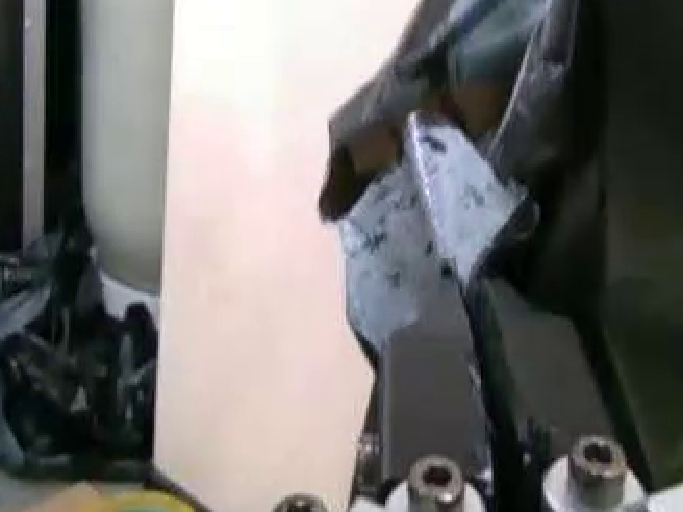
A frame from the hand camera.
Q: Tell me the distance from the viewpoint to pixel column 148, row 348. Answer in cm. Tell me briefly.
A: It's about 108.0 cm away.
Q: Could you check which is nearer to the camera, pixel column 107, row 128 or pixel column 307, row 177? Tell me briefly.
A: Closer: pixel column 307, row 177
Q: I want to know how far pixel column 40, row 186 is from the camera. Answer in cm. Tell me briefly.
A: The depth is 116.8 cm.
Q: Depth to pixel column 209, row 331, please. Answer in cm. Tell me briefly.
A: Around 76.9 cm.
